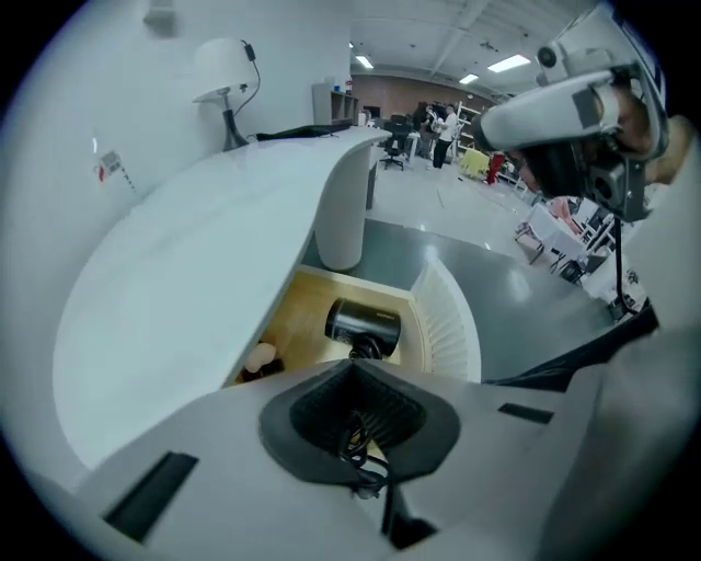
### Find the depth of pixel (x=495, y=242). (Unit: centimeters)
Pixel (x=495, y=242) sits about 177.3 centimeters away.

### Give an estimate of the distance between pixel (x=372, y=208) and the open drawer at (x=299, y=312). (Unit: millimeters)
Approximately 2041 millimeters.

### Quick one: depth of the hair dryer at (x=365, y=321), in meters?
About 0.246 meters from the camera.

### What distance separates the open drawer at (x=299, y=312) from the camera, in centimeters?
Its depth is about 31.4 centimeters.

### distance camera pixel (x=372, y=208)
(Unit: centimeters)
It's about 203.8 centimeters away.

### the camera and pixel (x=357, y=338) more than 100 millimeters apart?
yes

